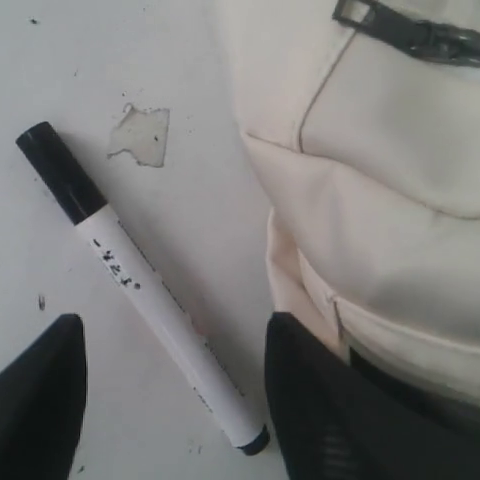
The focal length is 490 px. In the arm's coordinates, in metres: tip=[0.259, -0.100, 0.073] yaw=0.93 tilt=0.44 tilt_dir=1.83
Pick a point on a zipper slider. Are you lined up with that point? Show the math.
Zipper slider: at (433, 42)
Spot straight below the gripper: (134, 311)
Gap right in the image ~ 0.063 m
Gap up in the image ~ 0.076 m
Image right, in the arm's axes = (cos(yaw), sin(yaw)) = (cos(0.93), sin(0.93)) = (0.598, 0.802)
Image up, in the arm's axes = (-sin(yaw), cos(yaw)) = (-0.802, 0.598)
Move = gap right * image right + gap up * image up = 0.063 * (0.598, 0.802) + 0.076 * (-0.802, 0.598) = (-0.023, 0.096) m
Target = tip + move = (0.259, -0.100) + (-0.023, 0.096) = (0.236, -0.004) m
Distance to move = sqrt((-0.023)**2 + 0.096**2) = 0.099 m
Lined up (within 0.02 m)? 0.099 >= 0.02, so no
